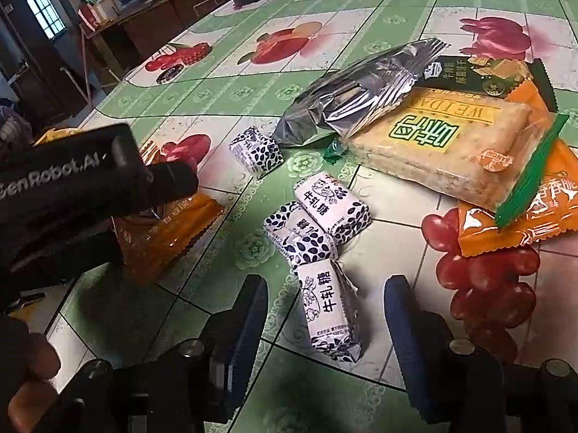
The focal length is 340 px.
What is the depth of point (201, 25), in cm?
45.0
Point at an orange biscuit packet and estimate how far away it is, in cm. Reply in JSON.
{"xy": [568, 201], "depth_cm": 10.7}
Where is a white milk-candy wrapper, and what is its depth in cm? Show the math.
Pixel: (325, 198)
Edge pixels: (307, 178), (359, 232)
Span in pixels = √((359 − 307)² + (232 − 178)²) = 75 px
True span ≈ 3.6 cm
Distance = focal length × true span / span in pixels = 340 × 3.6 / 75 = 16.3 cm
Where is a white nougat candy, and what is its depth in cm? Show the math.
Pixel: (252, 147)
Edge pixels: (241, 164), (271, 139)
Span in pixels = √((271 − 241)² + (164 − 139)²) = 39 px
True span ≈ 2.2 cm
Distance = focal length × true span / span in pixels = 340 × 2.2 / 39 = 19.2 cm
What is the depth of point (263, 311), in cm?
10.8
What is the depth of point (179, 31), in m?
1.25
